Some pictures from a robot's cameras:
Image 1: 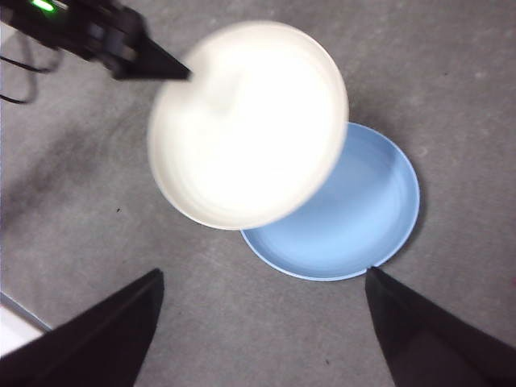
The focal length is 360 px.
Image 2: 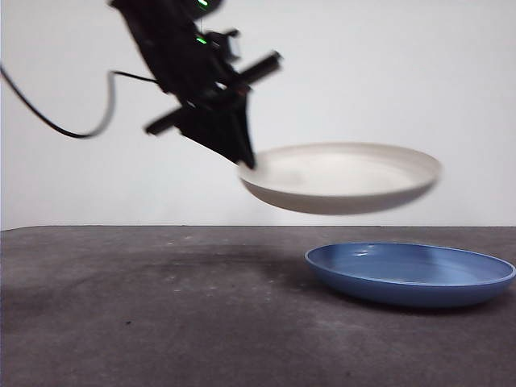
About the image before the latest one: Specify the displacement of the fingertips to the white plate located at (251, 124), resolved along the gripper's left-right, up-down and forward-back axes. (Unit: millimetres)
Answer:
13 to the left, 5 up and 253 forward
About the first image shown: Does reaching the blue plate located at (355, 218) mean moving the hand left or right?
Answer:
right
